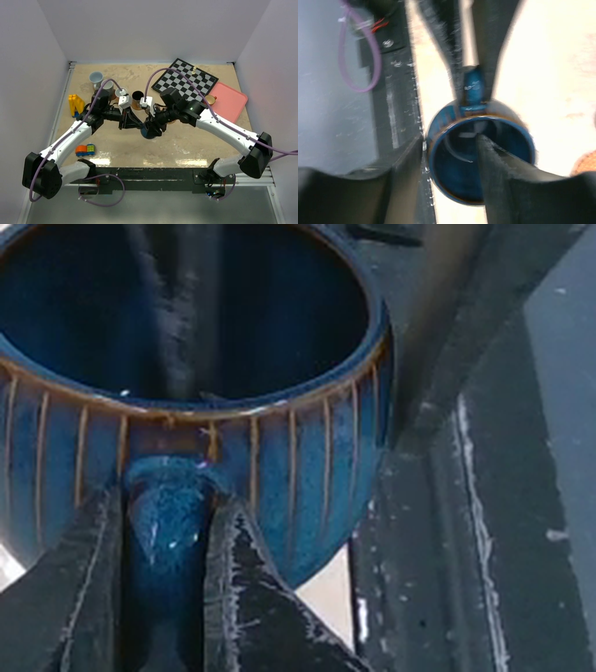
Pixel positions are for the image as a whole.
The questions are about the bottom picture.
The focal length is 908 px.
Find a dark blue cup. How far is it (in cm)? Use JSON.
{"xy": [45, 431], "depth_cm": 14.7}
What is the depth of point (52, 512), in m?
0.153
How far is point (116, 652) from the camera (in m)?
0.112
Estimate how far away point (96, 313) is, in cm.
20.1
